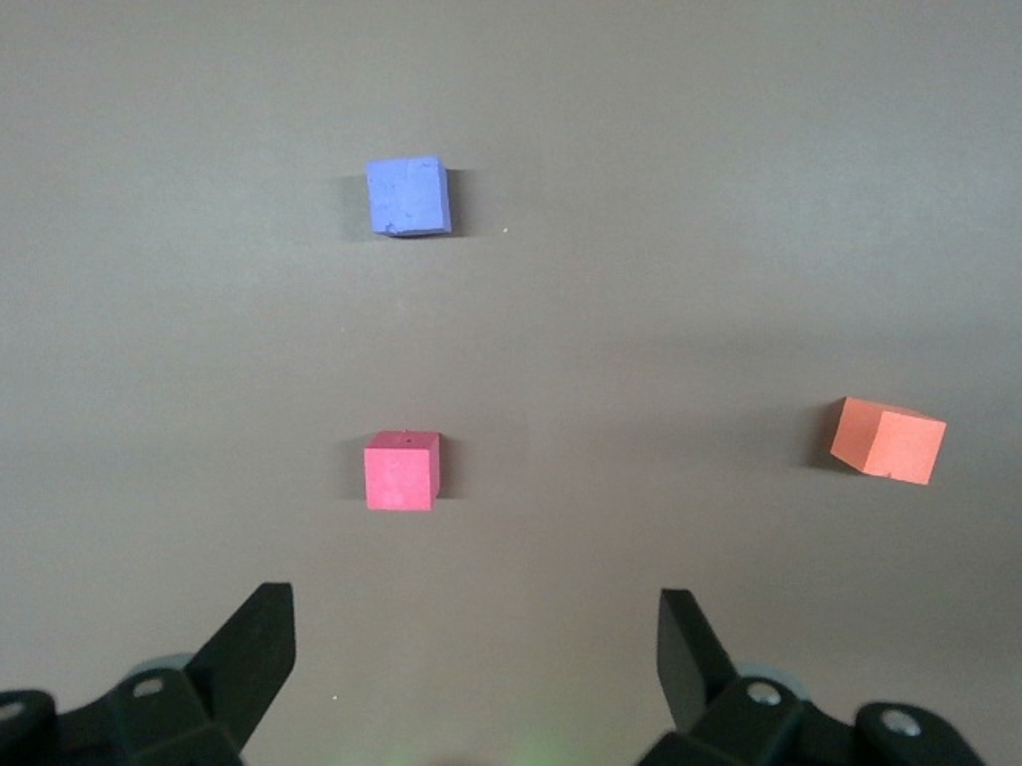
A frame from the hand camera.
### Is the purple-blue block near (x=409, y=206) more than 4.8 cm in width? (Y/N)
Y

